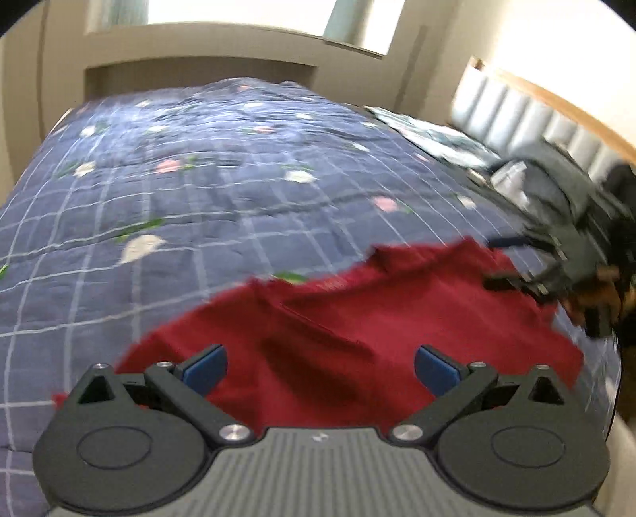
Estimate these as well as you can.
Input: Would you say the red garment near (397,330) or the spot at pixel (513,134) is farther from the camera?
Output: spot at pixel (513,134)
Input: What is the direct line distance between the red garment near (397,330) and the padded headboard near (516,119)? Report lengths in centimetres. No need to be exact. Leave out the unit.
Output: 173
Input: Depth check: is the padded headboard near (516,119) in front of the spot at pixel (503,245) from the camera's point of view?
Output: no
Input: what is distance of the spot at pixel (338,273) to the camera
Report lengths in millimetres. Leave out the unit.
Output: 311
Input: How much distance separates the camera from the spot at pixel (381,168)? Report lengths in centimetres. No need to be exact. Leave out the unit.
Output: 57
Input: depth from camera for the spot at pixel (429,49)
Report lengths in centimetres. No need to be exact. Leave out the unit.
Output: 168
